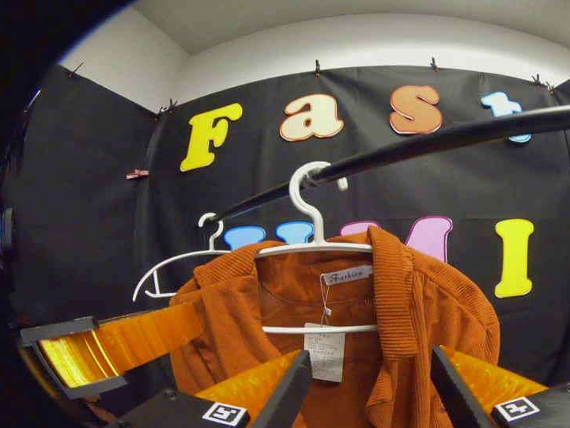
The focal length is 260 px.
[INFO] the black rail at <491, 131> → point <194, 304> length: 310 millimeters.
[INFO] real distance point <383, 396> to point <568, 165>: 1142 millimeters.
[INFO] sensor-to-black rail at <491, 131> distance: 111 millimeters.
[INFO] measured depth of point <383, 396>: 144 millimeters.
[INFO] point <530, 267> z distance from camera: 504 millimeters.
[INFO] Distance (point <327, 144>, point <530, 267>): 856 millimeters.
